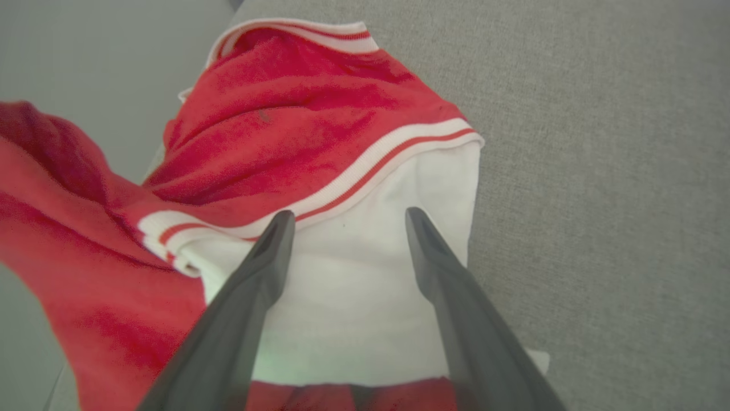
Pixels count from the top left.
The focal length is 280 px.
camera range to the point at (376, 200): 5 inches
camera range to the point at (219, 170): 5 inches
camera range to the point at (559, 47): 7 inches
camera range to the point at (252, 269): 3 inches
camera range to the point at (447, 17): 7 inches
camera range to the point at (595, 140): 6 inches
